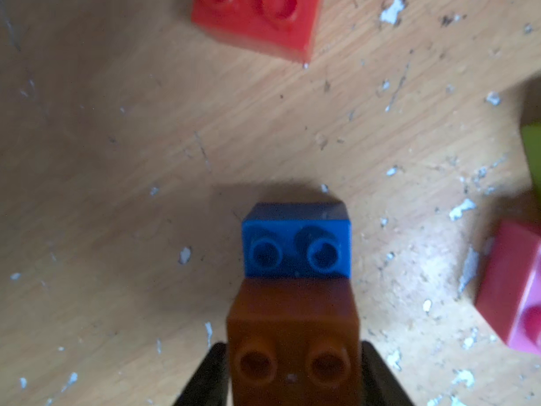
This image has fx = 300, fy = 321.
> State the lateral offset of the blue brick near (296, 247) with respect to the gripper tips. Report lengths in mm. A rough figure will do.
3 millimetres right
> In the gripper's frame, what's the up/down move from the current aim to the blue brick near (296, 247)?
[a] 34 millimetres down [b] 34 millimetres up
[b]
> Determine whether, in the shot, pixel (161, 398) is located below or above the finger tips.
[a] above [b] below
[b]
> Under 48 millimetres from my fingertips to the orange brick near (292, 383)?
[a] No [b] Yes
[b]
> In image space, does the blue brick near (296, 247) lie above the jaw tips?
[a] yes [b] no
[a]
